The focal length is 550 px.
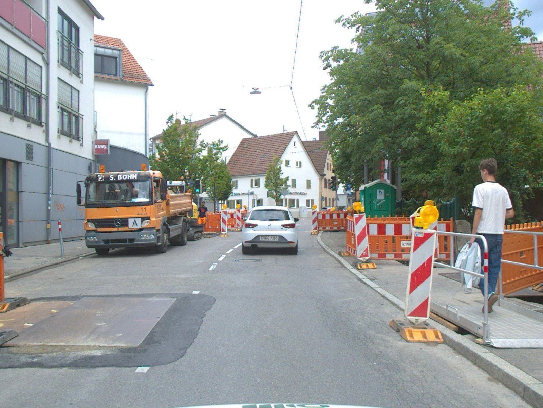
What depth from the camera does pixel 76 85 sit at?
24.2 meters

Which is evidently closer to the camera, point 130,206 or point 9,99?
point 130,206

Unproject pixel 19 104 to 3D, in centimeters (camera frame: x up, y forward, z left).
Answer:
(323, 1840, 858)

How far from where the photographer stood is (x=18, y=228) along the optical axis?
737 inches

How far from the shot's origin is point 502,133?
12591 millimetres

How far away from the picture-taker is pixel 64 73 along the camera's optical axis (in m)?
22.8

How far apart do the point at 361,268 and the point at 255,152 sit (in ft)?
205

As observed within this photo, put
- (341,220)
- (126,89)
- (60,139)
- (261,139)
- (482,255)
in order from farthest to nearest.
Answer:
(261,139)
(126,89)
(341,220)
(60,139)
(482,255)

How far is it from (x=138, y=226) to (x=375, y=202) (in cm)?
819

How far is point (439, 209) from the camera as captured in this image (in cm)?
1513

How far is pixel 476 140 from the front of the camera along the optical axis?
41.5 ft

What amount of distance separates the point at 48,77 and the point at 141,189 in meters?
6.80

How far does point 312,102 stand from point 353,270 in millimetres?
8754

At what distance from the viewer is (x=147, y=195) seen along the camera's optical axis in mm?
17814

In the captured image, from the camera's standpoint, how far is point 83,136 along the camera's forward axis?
25065mm

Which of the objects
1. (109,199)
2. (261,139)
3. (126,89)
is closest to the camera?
(109,199)

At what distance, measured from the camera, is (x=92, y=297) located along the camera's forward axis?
29.1ft

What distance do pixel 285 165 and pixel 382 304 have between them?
6261 centimetres

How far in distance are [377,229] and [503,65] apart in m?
6.38

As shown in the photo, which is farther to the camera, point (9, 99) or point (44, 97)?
point (44, 97)

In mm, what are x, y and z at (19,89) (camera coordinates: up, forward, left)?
(3690, 18391, 8581)

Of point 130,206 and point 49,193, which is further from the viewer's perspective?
point 49,193

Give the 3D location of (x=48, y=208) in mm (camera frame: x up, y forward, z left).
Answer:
(-174, 20818, 8550)
